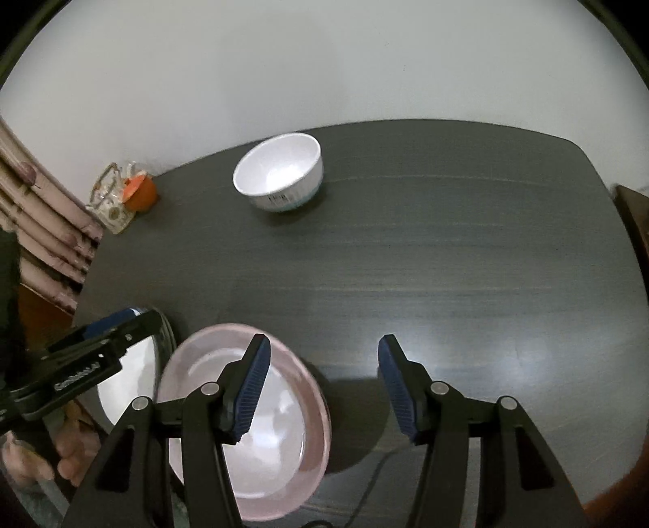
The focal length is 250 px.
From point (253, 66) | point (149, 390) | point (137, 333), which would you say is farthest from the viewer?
point (253, 66)

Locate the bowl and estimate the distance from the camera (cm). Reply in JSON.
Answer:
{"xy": [280, 173], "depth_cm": 32.2}

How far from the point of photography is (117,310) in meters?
0.334

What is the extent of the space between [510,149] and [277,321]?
417 mm

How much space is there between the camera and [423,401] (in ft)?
0.232

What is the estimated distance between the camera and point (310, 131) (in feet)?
1.264

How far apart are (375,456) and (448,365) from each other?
10.4 cm

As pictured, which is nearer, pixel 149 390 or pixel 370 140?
pixel 149 390

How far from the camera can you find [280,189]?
0.816ft

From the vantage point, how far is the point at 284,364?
18.0 centimetres

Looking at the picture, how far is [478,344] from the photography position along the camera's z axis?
19.3cm

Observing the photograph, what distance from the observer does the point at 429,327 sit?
0.212 m

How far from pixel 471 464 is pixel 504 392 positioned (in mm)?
73

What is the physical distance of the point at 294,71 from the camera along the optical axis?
289mm

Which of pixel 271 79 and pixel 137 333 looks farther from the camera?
pixel 271 79

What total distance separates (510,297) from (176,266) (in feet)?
1.409

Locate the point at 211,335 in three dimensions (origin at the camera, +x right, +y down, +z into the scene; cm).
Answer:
(-10.0, 5.2, 19.8)

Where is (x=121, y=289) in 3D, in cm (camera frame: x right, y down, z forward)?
(-38.2, 2.6, 35.3)
